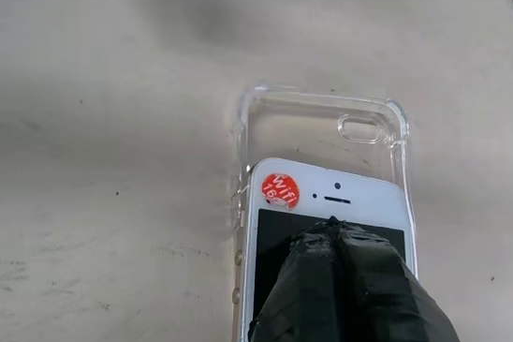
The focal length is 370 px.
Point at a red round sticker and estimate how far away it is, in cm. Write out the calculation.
Pixel: (279, 187)
Edges: (262, 183), (298, 195)
Size in the image = sqrt((298 - 262)^2 + (195 - 183)^2) = 38 px
Actual size ≈ 1.1 cm
Depth = focal length * actual size / size in the image = 370 * 1.1 / 38 = 10.7 cm
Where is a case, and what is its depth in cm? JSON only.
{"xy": [352, 134], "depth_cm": 13.0}
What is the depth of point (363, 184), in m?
0.12
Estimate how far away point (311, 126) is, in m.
0.12
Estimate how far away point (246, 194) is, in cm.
10.4
